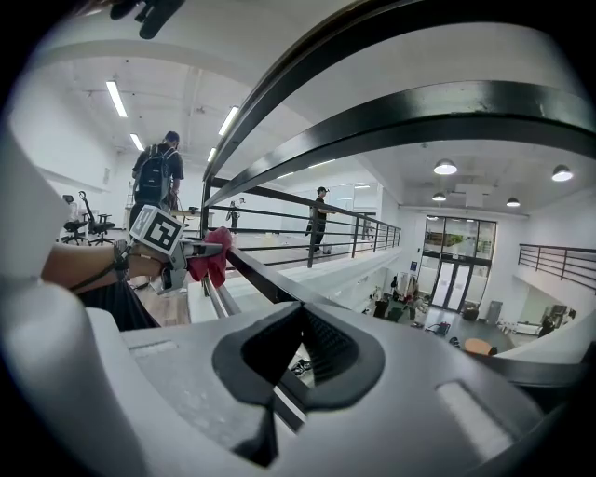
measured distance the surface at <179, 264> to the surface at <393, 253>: 5.11 m.
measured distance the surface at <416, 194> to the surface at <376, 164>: 4.12 m.
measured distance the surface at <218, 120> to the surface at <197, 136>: 1.26 m.
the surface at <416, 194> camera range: 5.11 m.
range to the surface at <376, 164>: 2.76 m.
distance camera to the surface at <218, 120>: 2.92 m.
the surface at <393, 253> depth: 4.15 m.
